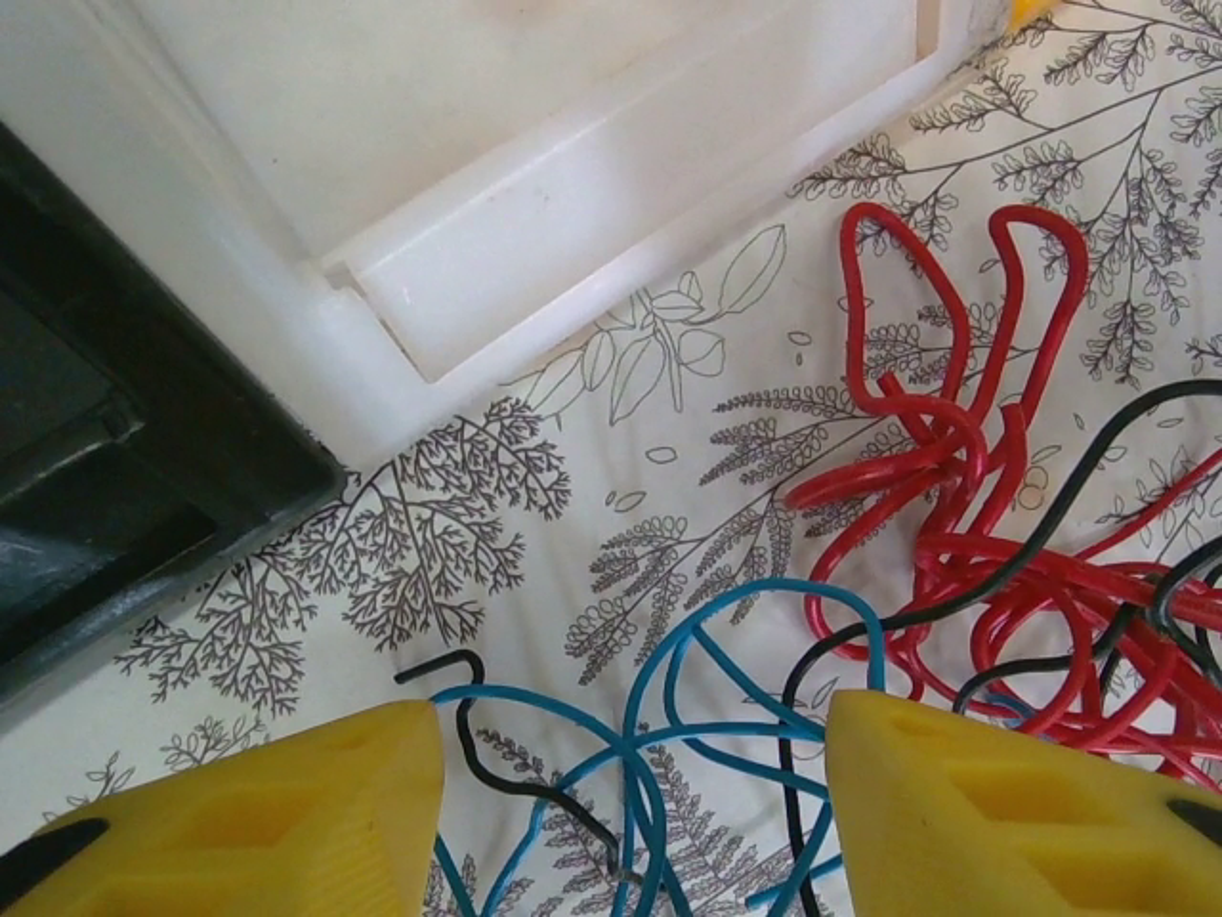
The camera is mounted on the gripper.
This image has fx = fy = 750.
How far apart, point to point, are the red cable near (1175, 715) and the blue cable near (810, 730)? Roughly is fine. 0.06 meters
